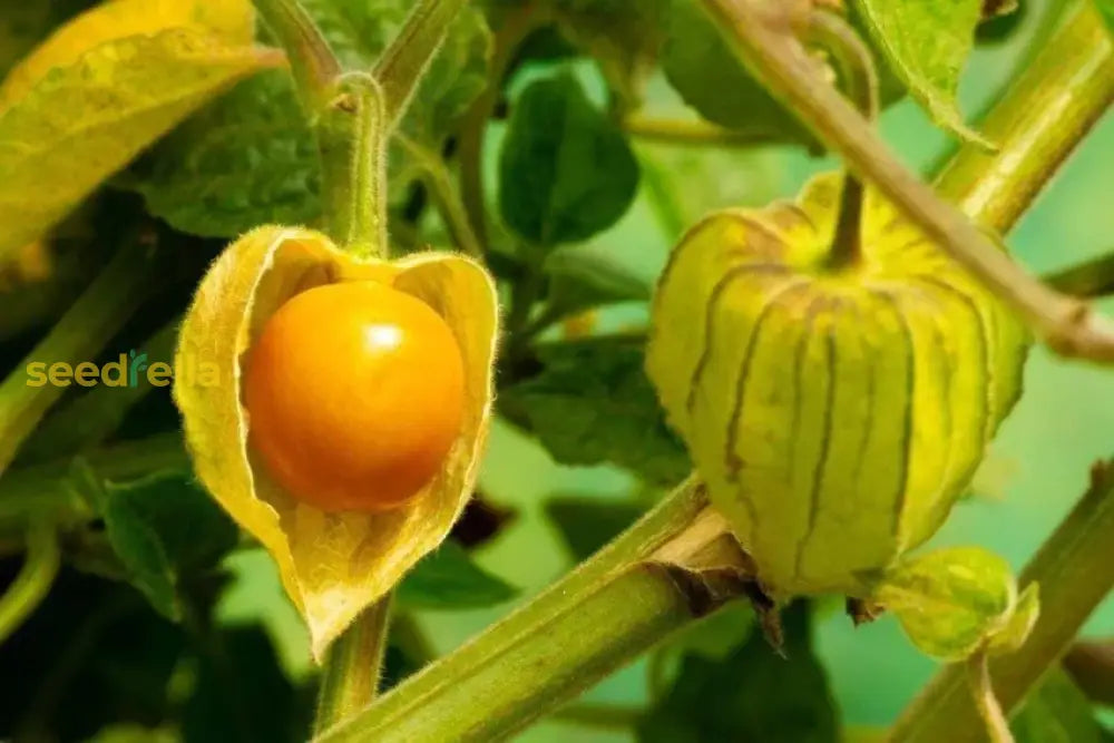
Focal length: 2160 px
measured distance the yellow husk seen at (244, 484) to the green leaf seen at (237, 164): 6 cm.
the green stem segment seen at (866, 105) → the open papery husk seen at (830, 384) length: 2 cm.
distance camera to the green leaf seen at (237, 164): 24 cm.
